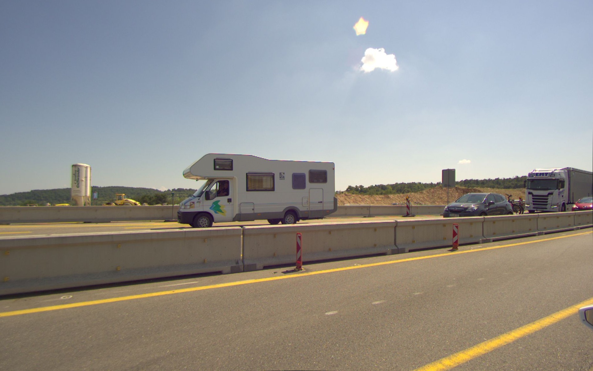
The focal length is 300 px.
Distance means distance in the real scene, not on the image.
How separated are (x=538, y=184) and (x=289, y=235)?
30616mm

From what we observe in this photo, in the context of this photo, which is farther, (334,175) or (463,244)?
(334,175)

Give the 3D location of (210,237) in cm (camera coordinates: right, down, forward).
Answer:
(-160, 86, 549)

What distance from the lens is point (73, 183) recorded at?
49878 millimetres

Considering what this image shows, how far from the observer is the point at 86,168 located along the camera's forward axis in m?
51.0

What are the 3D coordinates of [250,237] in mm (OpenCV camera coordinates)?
(-942, 924, 5890)

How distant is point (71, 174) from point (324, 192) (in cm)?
5286

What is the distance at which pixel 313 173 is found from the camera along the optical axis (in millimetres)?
13800

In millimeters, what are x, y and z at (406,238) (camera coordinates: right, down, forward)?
(2844, 1290, 8033)

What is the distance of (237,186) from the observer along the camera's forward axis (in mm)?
12806

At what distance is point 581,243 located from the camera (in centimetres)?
930

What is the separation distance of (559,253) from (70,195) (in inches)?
2406

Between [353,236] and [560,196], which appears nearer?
[353,236]

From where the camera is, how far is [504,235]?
10.8 metres

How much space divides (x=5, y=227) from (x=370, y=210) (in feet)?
62.4

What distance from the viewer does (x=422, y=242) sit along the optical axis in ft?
27.1

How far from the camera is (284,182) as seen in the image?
43.3ft

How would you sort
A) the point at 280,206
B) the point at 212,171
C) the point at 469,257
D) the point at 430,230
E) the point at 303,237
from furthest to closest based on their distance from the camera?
1. the point at 280,206
2. the point at 212,171
3. the point at 430,230
4. the point at 469,257
5. the point at 303,237

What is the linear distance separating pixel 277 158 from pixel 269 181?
3.30 feet

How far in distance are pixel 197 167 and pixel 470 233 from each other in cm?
1092

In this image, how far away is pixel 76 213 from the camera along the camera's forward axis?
48.4ft

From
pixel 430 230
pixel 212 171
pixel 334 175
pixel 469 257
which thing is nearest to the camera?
pixel 469 257

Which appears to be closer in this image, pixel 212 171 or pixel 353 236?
pixel 353 236
